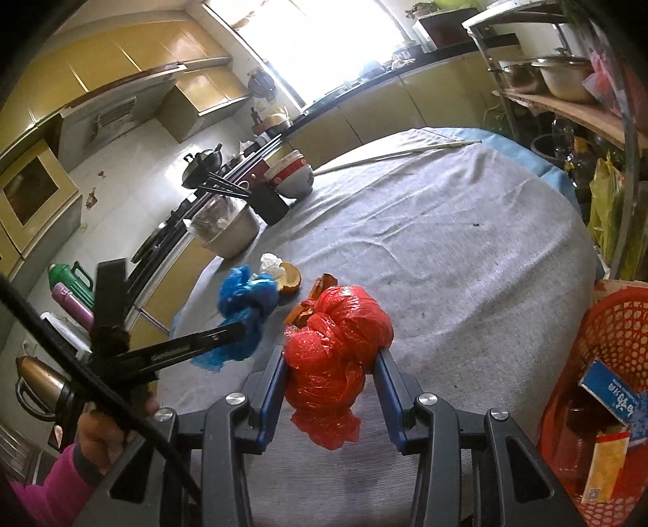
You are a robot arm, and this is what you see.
If you measured from the camera, how much farther would the point at (289, 278) be than the red plastic bag at (336, 336)? Tell me briefly.
by 23 cm
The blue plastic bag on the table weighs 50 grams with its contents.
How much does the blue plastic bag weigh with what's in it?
50 grams
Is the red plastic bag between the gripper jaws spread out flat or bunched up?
Bunched up
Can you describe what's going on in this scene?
A gripper is reaching toward a bunched red plastic bag on a table covered with a grey cloth, with a blue plastic bag and some bowls nearby. Around the table is a kitchen with yellowish cabinets, a dark countertop beneath a bright window, and a metal shelf holding pots. A hand in a pink sleeve is visible at the lower left, and a red basket of packaged items sits at the right.
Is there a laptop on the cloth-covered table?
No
